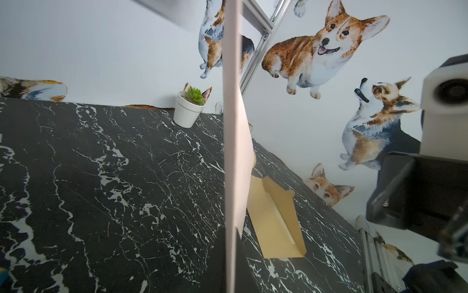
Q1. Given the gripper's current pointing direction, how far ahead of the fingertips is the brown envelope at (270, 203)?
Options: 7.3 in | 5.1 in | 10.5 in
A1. 10.5 in

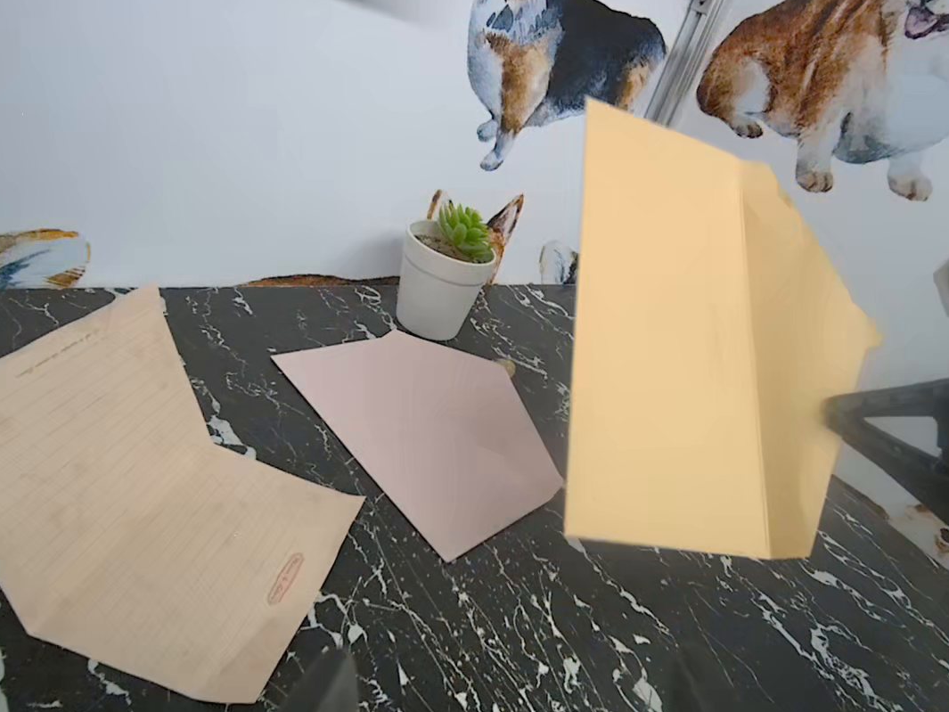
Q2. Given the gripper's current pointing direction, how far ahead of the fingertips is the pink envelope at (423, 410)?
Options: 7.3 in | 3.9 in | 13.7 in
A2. 13.7 in

